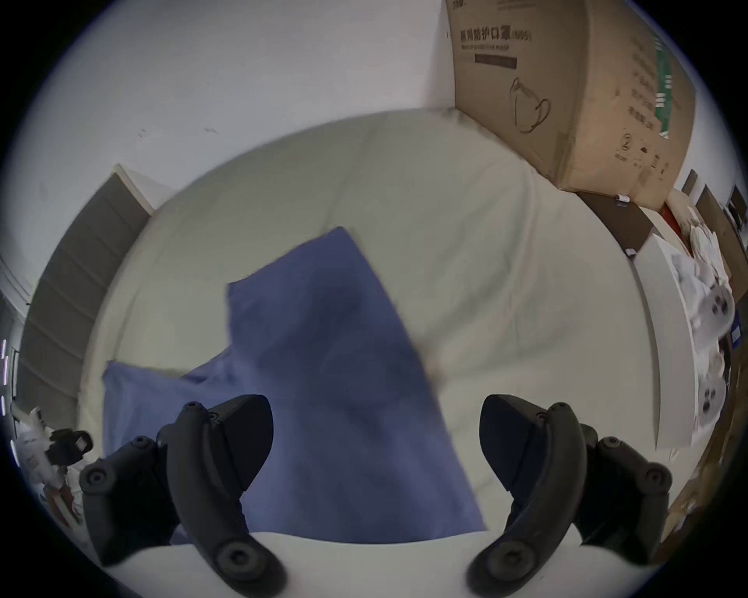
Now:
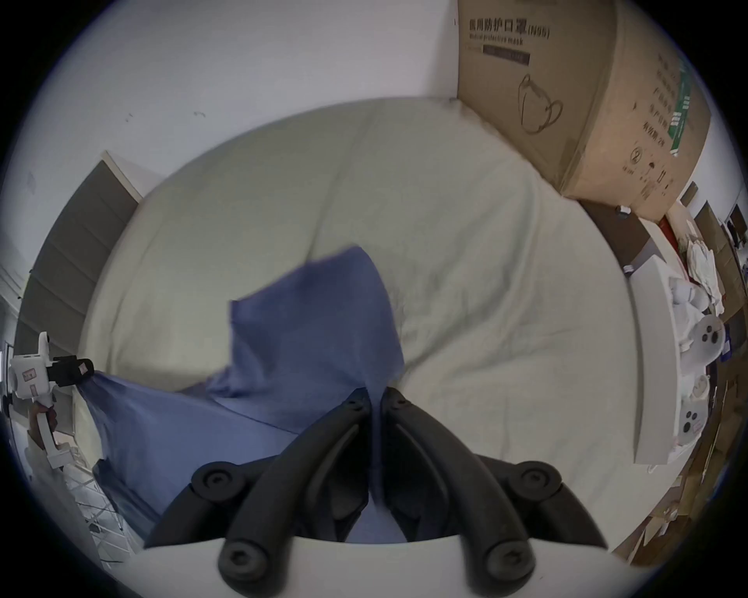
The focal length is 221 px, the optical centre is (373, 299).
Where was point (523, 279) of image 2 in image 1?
[525, 263]
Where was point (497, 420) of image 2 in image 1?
hidden
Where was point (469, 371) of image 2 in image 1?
[477, 352]
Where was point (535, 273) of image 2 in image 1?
[536, 257]
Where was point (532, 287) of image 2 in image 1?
[535, 270]
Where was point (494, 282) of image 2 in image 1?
[496, 266]
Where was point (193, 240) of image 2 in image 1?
[204, 245]
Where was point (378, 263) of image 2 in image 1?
[381, 254]
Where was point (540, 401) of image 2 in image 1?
[554, 382]
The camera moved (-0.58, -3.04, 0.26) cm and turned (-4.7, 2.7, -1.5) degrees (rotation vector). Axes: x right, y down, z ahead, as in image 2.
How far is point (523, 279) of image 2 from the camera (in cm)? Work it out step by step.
Match in image 1: (525, 263)
Lens distortion: too large to triangulate
Depth by eye ~ 20.6 cm
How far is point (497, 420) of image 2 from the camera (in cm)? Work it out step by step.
Match in image 1: hidden, so can't triangulate
Depth by eye ~ 15.4 cm
